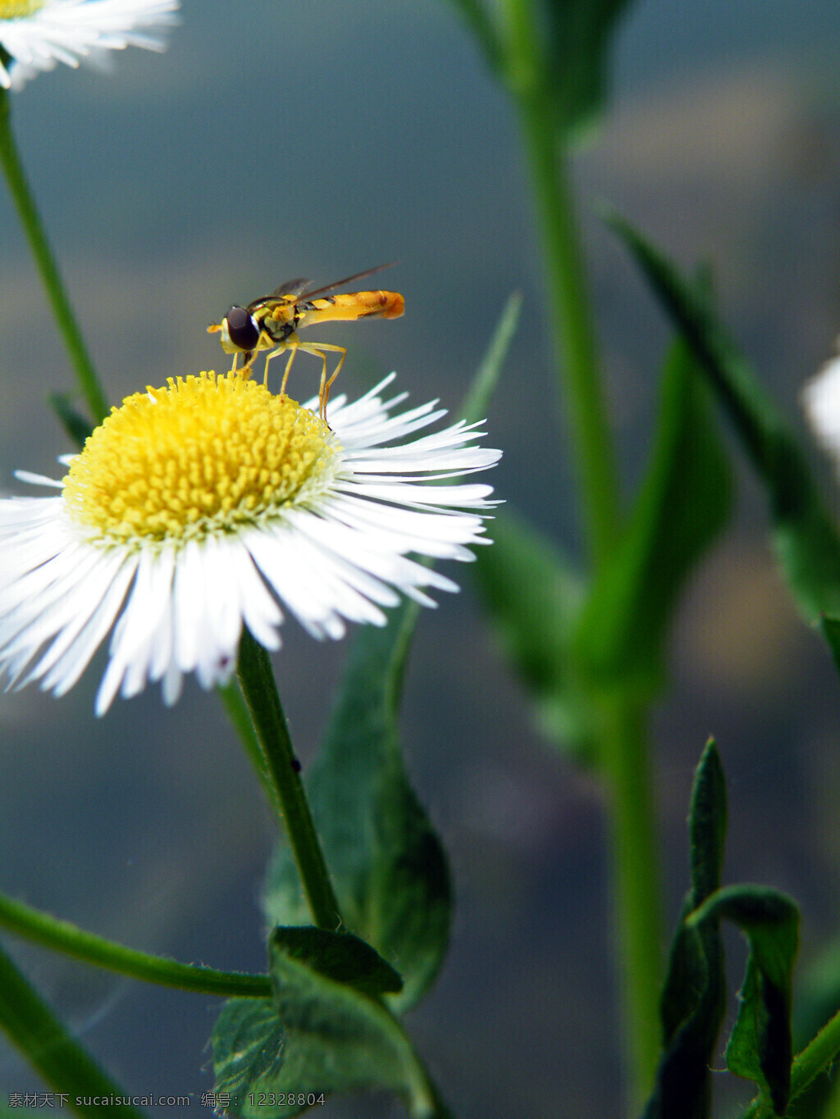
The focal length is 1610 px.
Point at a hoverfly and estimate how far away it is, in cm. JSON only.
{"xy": [294, 316], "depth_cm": 6.8}
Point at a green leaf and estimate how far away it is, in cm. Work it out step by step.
Position in the image: (376, 821)
Edges: (362, 629), (395, 1005)
Size in the image = √((395 - 362)² + (1005 - 629)²) = 377 px
True size ≈ 1.5 cm
Distance from the camera = focal length × true size / size in the image = 1610 × 1.5 / 377 = 6.4 cm
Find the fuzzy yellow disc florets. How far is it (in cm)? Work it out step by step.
Position in the image: (196, 460)
Edges: (64, 489), (330, 433)
Size in the image = √((330 - 64)² + (489 - 433)²) = 272 px
True size ≈ 1.0 cm
Distance from the camera = focal length × true size / size in the image = 1610 × 1.0 / 272 = 5.9 cm
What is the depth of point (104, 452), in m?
0.060
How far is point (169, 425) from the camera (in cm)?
6.1
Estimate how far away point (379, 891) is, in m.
0.066
